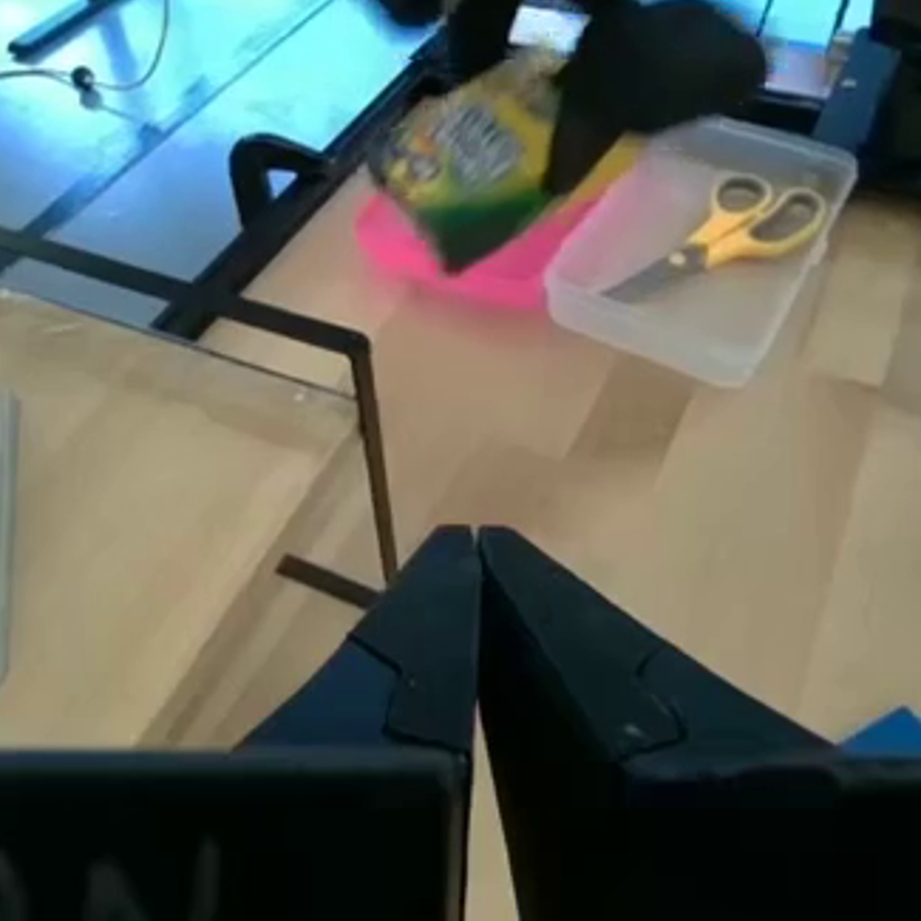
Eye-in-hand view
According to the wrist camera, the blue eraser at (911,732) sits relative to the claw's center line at one hundred ninety-seven millimetres down.
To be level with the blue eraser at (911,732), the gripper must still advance two hundred eighteen millimetres.
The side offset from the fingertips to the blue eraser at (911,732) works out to two hundred eight millimetres to the right.
